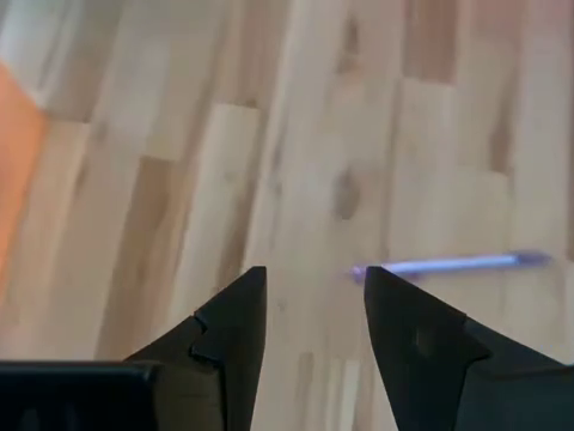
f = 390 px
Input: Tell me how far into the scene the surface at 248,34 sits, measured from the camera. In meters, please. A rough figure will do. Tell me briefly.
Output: Measured from the camera, the surface at 248,34 is 0.30 meters away.
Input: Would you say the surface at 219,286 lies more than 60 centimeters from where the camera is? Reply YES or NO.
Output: NO
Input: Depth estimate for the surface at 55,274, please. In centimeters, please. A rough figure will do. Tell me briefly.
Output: The surface at 55,274 lies at roughly 27 centimeters from the camera.
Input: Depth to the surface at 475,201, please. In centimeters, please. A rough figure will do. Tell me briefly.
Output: From where the picture was taken, the surface at 475,201 is about 27 centimeters away.
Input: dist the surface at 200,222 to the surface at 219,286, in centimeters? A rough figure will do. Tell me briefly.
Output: distance from the surface at 200,222 to the surface at 219,286 is roughly 5 centimeters
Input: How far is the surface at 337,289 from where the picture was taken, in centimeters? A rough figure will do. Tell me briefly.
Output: In camera coordinates, the surface at 337,289 has a depth of 26 centimeters.
